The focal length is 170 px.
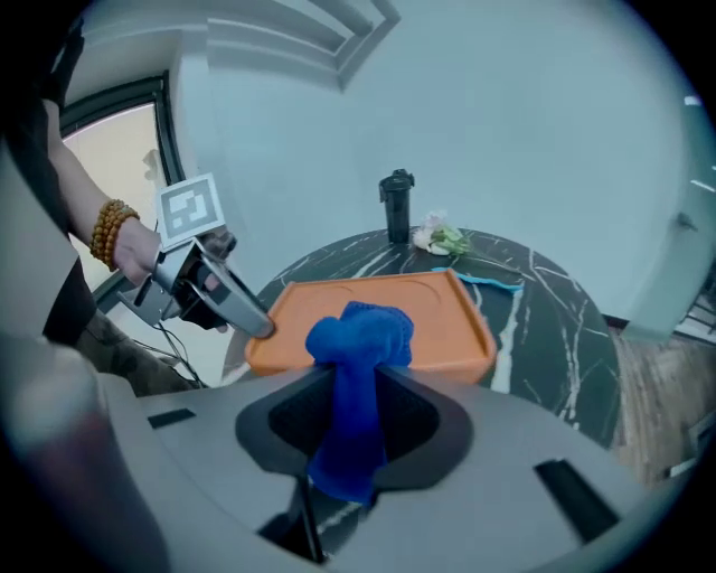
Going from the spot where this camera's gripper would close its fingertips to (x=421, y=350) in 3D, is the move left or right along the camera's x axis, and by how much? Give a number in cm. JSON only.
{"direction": "right", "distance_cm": 6.3}

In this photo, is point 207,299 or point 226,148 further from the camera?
point 226,148

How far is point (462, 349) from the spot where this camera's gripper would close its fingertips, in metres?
0.10

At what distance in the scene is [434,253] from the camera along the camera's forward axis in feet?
1.38

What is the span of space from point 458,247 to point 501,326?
22.7 cm

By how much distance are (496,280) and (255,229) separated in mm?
849

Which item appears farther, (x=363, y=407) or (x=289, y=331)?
(x=289, y=331)

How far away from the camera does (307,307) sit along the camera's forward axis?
219 millimetres

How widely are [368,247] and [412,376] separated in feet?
1.56

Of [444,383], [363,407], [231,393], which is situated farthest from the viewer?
[363,407]

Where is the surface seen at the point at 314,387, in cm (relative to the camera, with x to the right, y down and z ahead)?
(-2.2, 5.4, 7.9)

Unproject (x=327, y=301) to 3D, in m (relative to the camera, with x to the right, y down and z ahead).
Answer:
(-0.041, 0.024, 0.223)

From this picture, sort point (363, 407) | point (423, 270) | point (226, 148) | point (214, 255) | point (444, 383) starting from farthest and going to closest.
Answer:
1. point (226, 148)
2. point (423, 270)
3. point (214, 255)
4. point (363, 407)
5. point (444, 383)

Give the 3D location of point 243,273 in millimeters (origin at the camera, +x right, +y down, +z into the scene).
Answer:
(-491, -43, 642)

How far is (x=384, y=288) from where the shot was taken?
0.738ft

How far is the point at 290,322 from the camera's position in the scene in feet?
0.65

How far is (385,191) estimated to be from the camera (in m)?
0.45

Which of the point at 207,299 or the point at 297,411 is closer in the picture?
the point at 297,411

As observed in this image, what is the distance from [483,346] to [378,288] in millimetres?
141

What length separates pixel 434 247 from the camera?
0.41 meters

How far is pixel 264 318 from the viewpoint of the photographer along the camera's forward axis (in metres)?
0.17

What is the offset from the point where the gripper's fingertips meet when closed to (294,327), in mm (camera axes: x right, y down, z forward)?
(-68, -1, 85)

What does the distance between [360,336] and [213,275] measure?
0.15m

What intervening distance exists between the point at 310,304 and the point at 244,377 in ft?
0.52

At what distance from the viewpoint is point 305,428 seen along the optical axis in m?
0.07

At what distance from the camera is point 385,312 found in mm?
117

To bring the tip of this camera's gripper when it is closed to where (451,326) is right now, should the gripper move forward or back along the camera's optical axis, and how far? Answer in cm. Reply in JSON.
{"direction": "forward", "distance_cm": 4.7}
